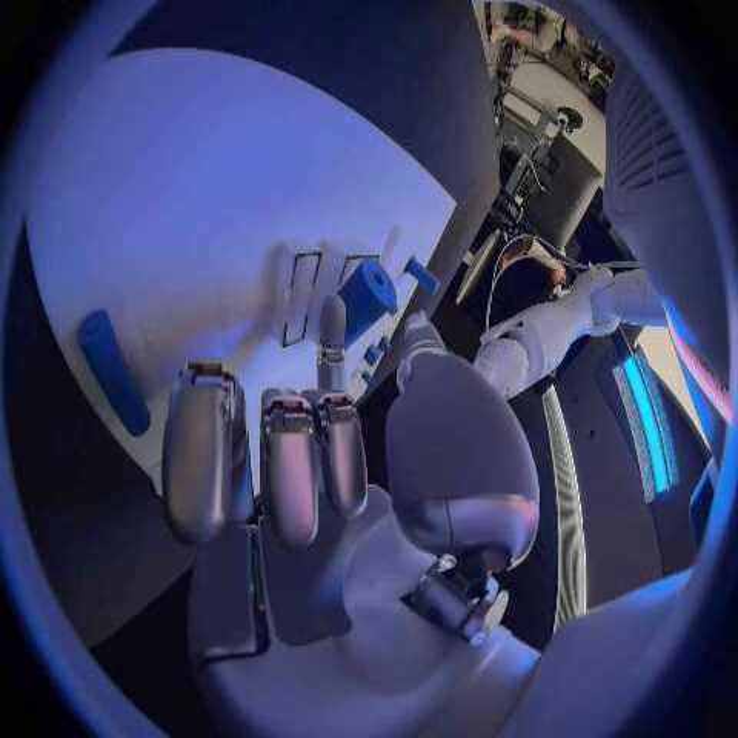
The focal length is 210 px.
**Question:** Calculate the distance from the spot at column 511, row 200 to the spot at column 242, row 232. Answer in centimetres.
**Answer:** It's about 82.2 centimetres.

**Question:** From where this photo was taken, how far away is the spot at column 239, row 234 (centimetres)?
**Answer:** Somewhere near 7.7 centimetres.

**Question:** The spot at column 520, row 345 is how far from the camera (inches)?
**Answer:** I'd estimate 12.3 inches.

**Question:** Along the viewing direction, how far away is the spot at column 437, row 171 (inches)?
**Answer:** Looks like 6.8 inches.

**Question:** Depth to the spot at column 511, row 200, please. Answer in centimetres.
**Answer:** It's 51.7 centimetres away.

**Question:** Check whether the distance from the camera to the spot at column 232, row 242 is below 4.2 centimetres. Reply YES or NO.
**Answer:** NO

